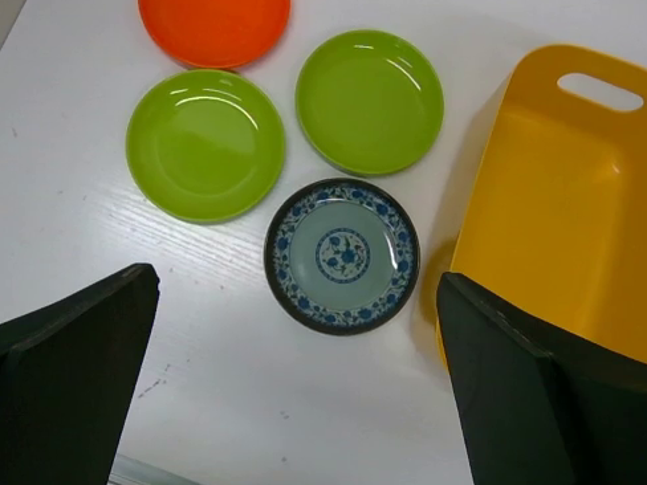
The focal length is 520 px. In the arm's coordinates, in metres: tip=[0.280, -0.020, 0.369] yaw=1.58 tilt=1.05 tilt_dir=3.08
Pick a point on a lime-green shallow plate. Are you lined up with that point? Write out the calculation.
Lime-green shallow plate: at (204, 133)
Going straight down, the gripper lands at: (261, 299)
Gap right in the picture ≈ -0.061 m
Gap up in the picture ≈ 0.162 m
Picture right, in the arm's axes = (cos(yaw), sin(yaw)) = (cos(1.58), sin(1.58)) = (-0.009, 1.000)
Picture up, in the arm's axes = (-sin(yaw), cos(yaw)) = (-1.000, -0.009)
Move = gap right * picture right + gap up * picture up = -0.061 * (-0.009, 1.000) + 0.162 * (-1.000, -0.009) = (-0.161, -0.062) m
New position = tip + move = (0.280, -0.020) + (-0.161, -0.062) = (0.119, -0.082) m
Length of the move = sqrt((-0.161)^2 + (-0.062)^2) = 0.173 m
Lined up (within 0.02 m)? 0.173 >= 0.02, so no
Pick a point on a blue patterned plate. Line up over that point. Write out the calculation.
Blue patterned plate: at (340, 243)
Going straight down, the gripper lands at: (261, 299)
Gap right in the picture ≈ 0.076 m
Gap up in the picture ≈ 0.056 m
Picture right, in the arm's axes = (cos(yaw), sin(yaw)) = (cos(1.58), sin(1.58)) = (-0.009, 1.000)
Picture up, in the arm's axes = (-sin(yaw), cos(yaw)) = (-1.000, -0.009)
Move = gap right * picture right + gap up * picture up = 0.076 * (-0.009, 1.000) + 0.056 * (-1.000, -0.009) = (-0.057, 0.075) m
New position = tip + move = (0.280, -0.020) + (-0.057, 0.075) = (0.223, 0.055) m
Length of the move = sqrt((-0.057)^2 + 0.075^2) = 0.094 m
Lined up before moving (within 0.02 m)? 0.094 >= 0.02, so no
